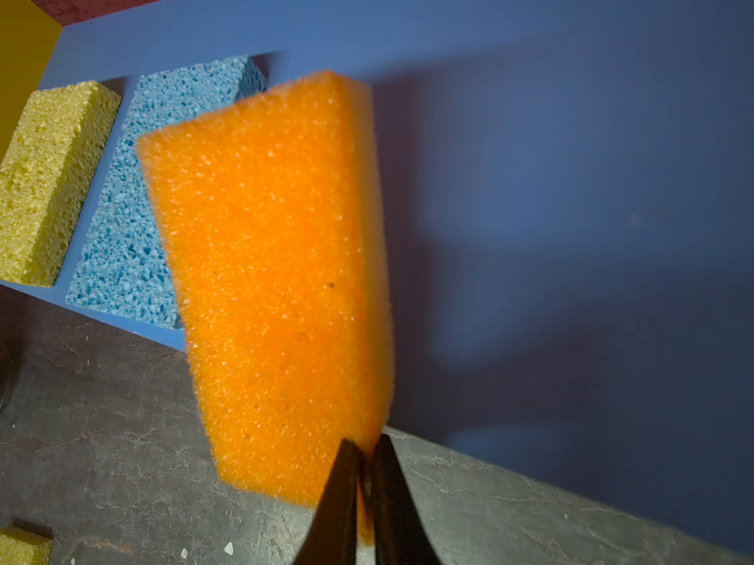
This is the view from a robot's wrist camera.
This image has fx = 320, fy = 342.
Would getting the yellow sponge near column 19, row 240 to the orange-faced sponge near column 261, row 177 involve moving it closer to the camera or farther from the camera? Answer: Closer
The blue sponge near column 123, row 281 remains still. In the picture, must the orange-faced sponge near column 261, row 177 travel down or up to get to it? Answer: Down
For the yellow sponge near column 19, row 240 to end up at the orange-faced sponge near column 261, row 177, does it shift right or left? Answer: Right
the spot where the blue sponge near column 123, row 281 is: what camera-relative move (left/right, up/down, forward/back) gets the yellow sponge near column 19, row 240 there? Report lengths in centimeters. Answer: 8.9 cm to the right; 2.1 cm down; 4.0 cm back
